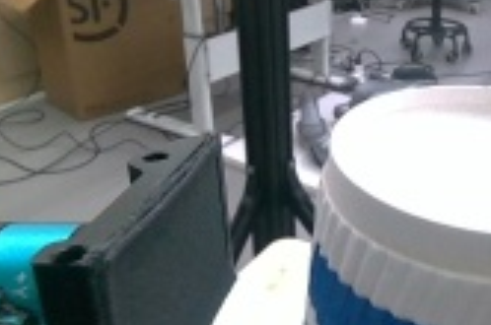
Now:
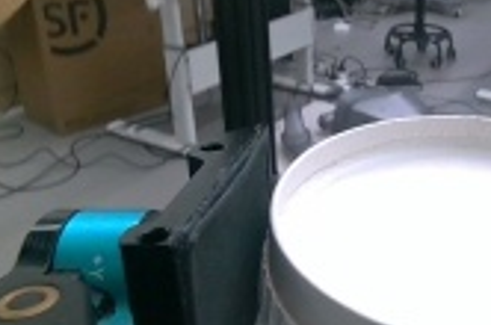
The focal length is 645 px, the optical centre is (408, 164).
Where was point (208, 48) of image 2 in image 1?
[228, 37]
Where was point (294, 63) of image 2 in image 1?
[310, 55]
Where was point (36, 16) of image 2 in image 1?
[60, 2]
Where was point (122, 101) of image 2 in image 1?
[142, 89]
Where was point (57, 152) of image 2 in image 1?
[77, 136]
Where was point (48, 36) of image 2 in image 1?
[71, 23]
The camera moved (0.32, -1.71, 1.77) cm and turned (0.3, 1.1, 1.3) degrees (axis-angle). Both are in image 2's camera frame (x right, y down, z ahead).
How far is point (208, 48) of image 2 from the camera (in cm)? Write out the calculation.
Same point in image 1: (228, 37)
Lens distortion: small
Corrected for the turn = (228, 37) rotated by (-0.3, -1.1, -1.3) degrees = (212, 44)
Parallax in x = 212 - 208 = 4 px, too small to triangulate
Estimated depth ≈ 220.6 cm
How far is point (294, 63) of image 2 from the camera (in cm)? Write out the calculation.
Same point in image 1: (310, 55)
Lens distortion: small
Corrected for the turn = (310, 55) rotated by (-0.3, -1.1, -1.3) degrees = (295, 61)
Parallax in y = 61 - 63 = -2 px, too small to triangulate
Estimated depth ≈ 287.5 cm
